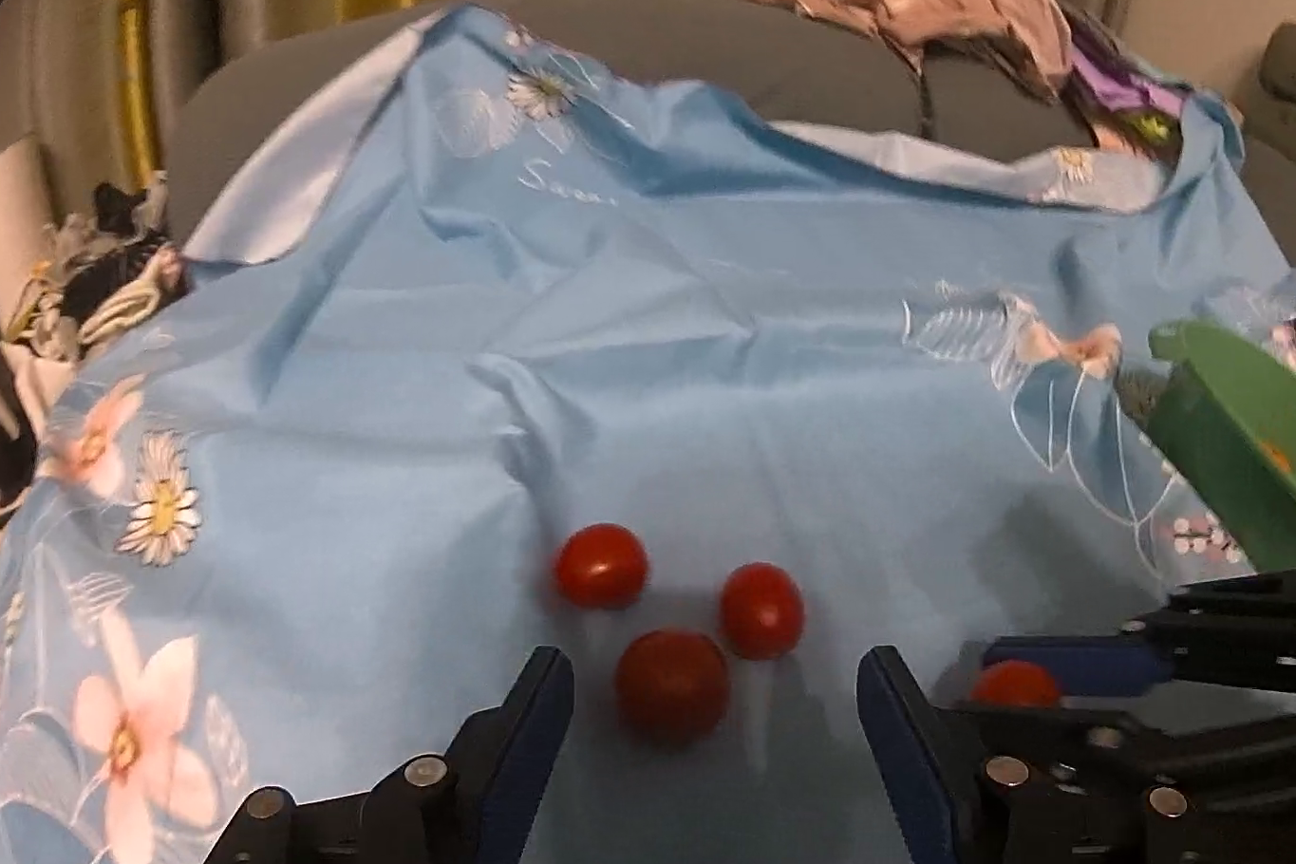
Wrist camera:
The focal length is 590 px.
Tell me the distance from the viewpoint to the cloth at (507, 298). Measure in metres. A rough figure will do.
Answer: 0.29 m
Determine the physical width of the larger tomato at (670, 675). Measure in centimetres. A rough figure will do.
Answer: 3 cm
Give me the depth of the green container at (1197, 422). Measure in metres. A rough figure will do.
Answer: 0.20 m
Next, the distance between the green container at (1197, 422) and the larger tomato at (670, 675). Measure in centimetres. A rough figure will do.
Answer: 25 cm
